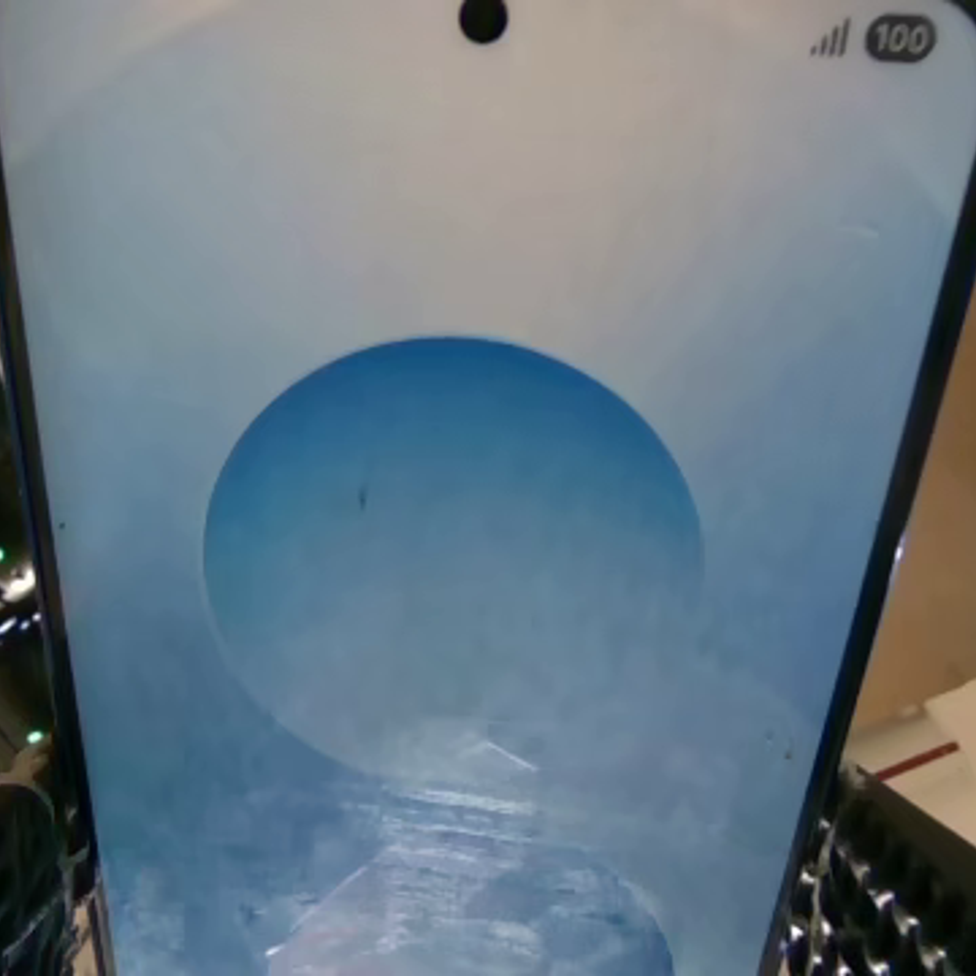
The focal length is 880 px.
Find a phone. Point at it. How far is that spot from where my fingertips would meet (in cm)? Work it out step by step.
Where the fingertips would meet: pixel (443, 800), depth ~ 9.5 cm
Phone: pixel (483, 275), depth ~ 6.8 cm
Ahead = object depth - fingertip depth = 6.8 - 9.5 = -2.7 cm
Right of the fingertips ~ 0.3 cm
Down from the fingertips ~ -5.0 cm
Distance = sqrt(ahead**2 + right**2 + down**2) = sqrt((-2.7)**2 + 0.3**2 + (-5.0)**2) = 5.7 cm
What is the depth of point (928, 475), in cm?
87.5
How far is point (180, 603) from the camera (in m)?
0.080
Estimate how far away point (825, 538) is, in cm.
7.6
